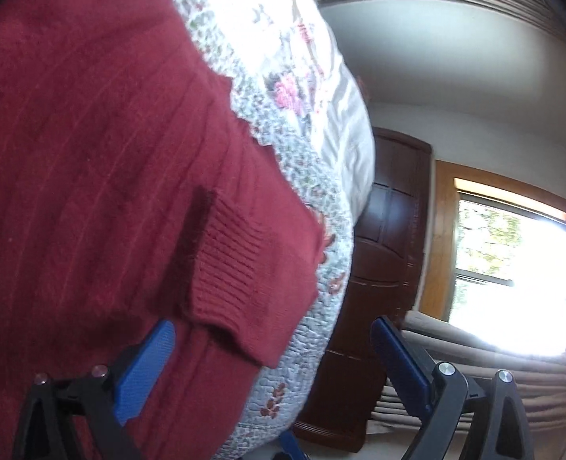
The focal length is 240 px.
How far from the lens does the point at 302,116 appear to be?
0.646m

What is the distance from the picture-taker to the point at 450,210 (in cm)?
116.1

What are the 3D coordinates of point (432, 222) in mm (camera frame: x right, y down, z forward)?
(823, -53, 1168)

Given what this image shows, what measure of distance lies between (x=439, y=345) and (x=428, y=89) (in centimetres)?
172.8

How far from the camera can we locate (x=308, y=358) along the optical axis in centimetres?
49.2

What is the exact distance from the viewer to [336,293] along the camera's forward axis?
53.3 centimetres

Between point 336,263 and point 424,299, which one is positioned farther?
point 424,299

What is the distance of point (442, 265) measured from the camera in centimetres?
106.8

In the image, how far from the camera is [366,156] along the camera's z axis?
100.7cm

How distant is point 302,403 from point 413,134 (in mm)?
1728

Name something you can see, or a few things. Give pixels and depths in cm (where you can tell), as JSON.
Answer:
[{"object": "dark wooden door", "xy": [387, 256], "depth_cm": 110.3}, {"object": "ribbed cuff", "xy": [229, 272]}]

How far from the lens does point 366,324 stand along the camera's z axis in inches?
38.99

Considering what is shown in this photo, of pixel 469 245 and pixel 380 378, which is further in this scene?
pixel 469 245

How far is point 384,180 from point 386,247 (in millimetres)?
394

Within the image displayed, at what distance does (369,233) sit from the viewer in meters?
1.158

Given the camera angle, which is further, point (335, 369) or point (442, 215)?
point (442, 215)

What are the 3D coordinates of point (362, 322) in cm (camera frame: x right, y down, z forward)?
(36.1, 40.7, 99.7)

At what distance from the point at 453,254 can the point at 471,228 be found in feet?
0.985
